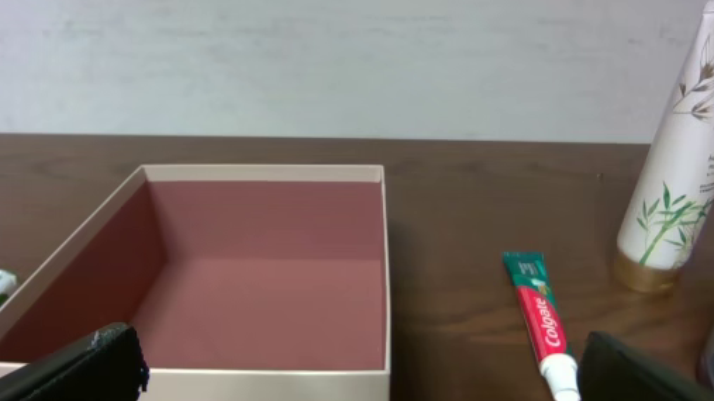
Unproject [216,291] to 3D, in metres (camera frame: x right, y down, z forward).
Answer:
(-0.112, 0.073, 0.362)

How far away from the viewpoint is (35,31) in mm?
572

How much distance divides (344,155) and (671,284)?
1.188ft

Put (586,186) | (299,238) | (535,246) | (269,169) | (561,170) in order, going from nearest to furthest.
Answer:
(269,169), (299,238), (535,246), (586,186), (561,170)

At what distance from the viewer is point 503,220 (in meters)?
0.449

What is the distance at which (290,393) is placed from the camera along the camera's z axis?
201mm

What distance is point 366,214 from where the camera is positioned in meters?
0.356

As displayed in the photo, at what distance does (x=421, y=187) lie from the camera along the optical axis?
0.503 metres

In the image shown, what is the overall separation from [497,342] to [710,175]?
181mm

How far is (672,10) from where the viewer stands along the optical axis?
1.638 feet

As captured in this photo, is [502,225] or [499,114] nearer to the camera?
[502,225]

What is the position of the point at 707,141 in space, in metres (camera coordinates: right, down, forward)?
(0.224, -0.038, 0.291)

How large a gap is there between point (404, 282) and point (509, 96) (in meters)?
0.313

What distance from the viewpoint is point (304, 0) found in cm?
52.5

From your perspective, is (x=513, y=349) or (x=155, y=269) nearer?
(x=513, y=349)

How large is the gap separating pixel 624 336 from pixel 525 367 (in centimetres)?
8.1

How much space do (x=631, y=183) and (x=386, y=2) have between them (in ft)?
1.125

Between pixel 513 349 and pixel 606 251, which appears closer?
pixel 513 349

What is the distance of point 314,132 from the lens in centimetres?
61.4

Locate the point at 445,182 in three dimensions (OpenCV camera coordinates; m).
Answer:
(0.100, -0.021, 0.516)

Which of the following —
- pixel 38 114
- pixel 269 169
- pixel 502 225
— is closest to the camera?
pixel 269 169

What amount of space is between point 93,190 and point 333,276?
30.9 centimetres

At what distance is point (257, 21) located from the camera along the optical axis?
0.543 metres
